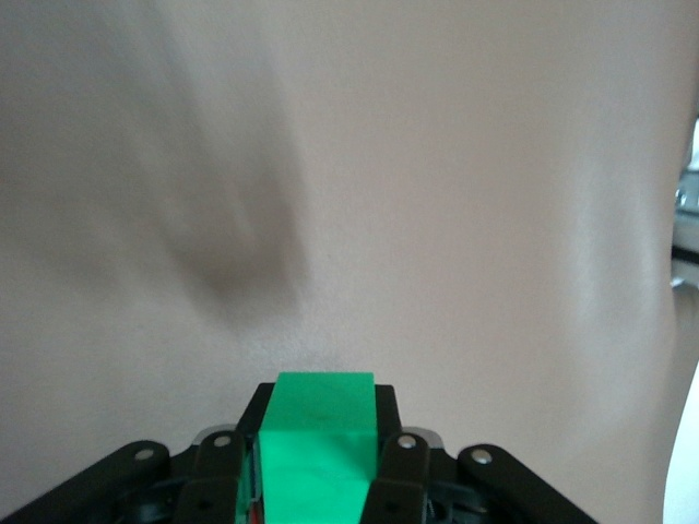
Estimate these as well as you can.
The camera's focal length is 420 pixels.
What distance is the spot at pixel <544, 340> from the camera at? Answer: Around 28.1 cm.
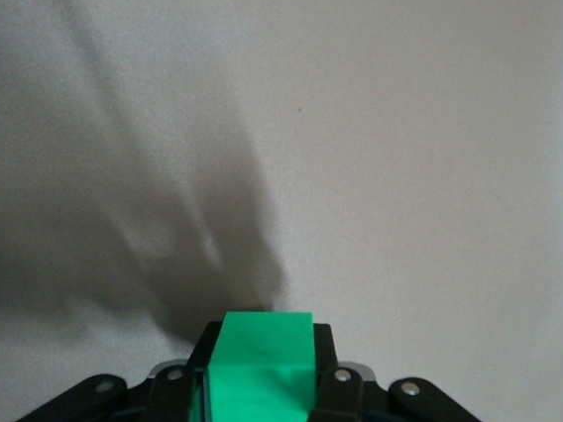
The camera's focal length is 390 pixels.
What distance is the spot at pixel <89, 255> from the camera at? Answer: Around 13.7 cm.
